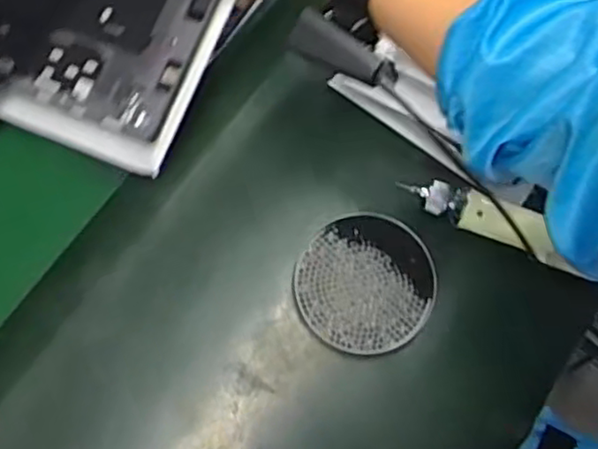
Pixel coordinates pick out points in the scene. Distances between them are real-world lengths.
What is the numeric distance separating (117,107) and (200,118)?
0.302 ft

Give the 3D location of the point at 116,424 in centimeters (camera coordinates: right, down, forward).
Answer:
(-14.5, 15.8, 54.0)

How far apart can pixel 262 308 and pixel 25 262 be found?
0.201 m

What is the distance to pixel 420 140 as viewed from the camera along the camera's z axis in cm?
58.2

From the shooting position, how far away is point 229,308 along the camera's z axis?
0.563m

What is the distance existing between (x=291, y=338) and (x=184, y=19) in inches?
10.52

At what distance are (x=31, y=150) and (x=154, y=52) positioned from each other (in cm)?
13.3

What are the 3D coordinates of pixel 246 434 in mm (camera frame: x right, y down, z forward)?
(-41, 163, 530)

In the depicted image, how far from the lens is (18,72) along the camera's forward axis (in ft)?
1.850

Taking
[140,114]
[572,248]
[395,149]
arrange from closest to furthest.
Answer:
1. [572,248]
2. [140,114]
3. [395,149]

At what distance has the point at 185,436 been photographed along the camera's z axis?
0.535 meters

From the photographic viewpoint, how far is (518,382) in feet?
1.742

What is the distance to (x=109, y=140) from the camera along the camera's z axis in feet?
1.739

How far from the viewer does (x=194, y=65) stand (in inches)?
20.67

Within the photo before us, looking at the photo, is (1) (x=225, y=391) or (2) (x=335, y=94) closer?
(1) (x=225, y=391)

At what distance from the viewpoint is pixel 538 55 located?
1.216ft

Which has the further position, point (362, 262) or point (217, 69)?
point (217, 69)

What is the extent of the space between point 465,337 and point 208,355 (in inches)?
8.18

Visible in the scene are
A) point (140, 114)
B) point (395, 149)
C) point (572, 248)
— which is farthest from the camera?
point (395, 149)

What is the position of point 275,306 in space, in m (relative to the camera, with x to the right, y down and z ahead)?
(-0.020, 0.067, 0.559)

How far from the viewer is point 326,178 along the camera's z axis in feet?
1.945

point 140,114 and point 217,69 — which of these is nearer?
point 140,114

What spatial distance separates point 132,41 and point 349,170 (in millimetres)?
208
